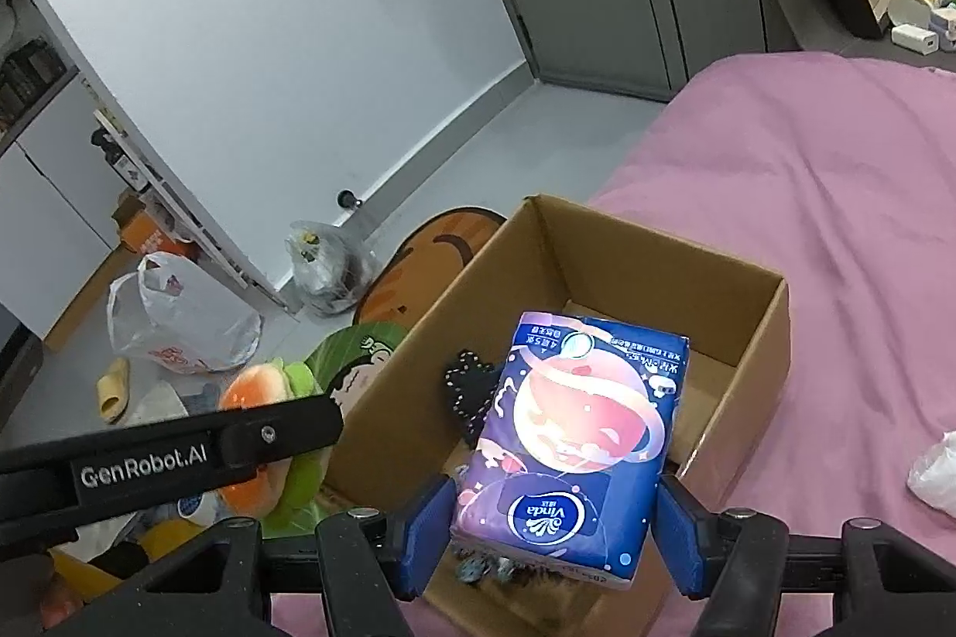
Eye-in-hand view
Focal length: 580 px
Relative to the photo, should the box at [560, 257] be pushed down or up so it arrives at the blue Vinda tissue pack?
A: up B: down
B
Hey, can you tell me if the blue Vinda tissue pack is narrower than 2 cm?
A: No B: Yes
A
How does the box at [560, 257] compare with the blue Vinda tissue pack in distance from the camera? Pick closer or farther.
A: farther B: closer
A
